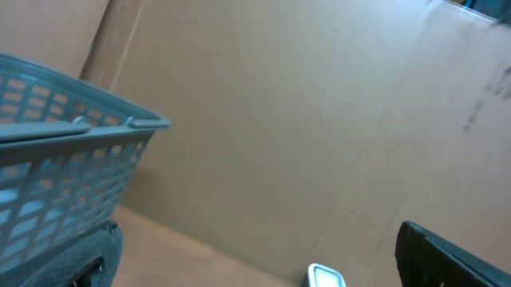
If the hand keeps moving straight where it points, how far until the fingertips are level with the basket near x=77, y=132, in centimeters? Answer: 15.1 cm.
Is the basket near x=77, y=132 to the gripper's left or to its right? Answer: Left.
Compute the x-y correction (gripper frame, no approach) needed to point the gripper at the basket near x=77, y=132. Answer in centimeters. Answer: 16.9 cm to the left / 2.5 cm down.
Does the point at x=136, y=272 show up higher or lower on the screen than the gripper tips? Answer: Lower.
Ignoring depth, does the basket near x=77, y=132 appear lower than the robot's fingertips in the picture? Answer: No.
